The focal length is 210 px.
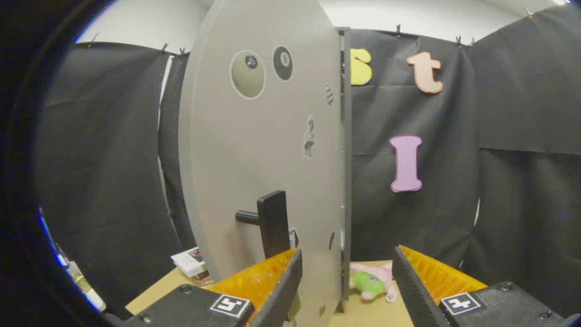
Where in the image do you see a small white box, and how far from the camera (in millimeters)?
(191, 261), 696 millimeters

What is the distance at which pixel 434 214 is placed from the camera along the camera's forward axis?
2.798 ft

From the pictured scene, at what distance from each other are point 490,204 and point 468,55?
0.984 m

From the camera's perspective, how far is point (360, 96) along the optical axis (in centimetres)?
92.2

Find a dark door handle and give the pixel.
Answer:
(269,221)

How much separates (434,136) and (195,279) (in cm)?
131.5

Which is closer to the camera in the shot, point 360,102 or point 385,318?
point 385,318

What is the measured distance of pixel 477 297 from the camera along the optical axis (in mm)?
45

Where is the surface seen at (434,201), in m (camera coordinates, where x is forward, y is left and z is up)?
(0.849, -0.712, -0.224)

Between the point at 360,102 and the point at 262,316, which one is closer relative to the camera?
the point at 262,316

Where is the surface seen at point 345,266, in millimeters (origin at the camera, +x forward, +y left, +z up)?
(473, -129, -312)

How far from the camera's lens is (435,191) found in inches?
33.28

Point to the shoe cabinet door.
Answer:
[263,147]

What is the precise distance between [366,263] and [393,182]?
0.489 metres

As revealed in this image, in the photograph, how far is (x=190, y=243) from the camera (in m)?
1.072

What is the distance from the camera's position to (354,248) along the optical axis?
987 millimetres

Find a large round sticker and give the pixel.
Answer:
(247, 74)

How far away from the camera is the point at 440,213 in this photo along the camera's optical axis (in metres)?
0.840

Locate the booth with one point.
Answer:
(554, 147)

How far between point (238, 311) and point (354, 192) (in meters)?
0.956

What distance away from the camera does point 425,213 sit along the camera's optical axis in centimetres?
86.9

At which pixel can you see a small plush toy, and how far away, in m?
[372, 281], 0.610 m

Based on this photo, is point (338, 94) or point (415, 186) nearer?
point (338, 94)
